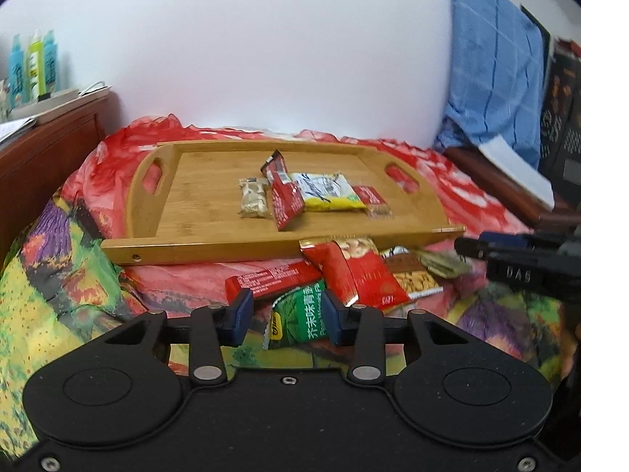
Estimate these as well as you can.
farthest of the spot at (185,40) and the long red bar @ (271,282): The spot at (185,40).
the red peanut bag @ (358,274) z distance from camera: 173mm.
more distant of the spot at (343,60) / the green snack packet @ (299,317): The spot at (343,60).
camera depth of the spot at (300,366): 166mm.
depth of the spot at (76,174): 359mm.
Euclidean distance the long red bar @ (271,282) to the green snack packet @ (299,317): 35mm.
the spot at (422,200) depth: 319mm.
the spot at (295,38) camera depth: 544mm.
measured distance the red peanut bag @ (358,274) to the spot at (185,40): 660mm.
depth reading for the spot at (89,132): 443mm.
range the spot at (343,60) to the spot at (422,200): 480mm.
